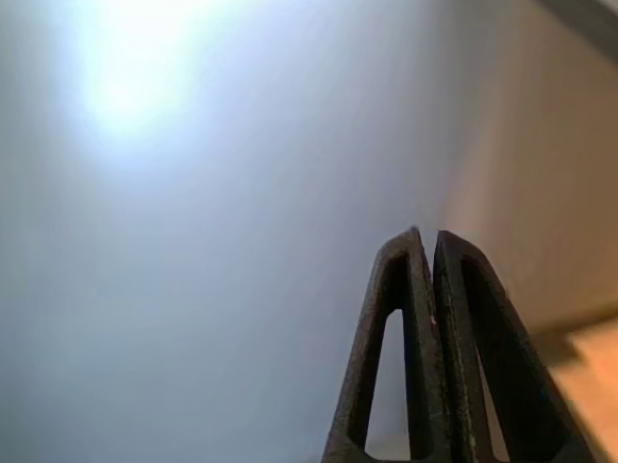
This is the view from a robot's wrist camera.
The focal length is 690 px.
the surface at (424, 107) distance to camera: 27.0 inches
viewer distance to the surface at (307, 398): 37.6 inches
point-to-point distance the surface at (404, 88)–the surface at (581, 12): 9.8 inches
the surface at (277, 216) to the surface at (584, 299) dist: 29.4 inches
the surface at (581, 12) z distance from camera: 16.7 inches
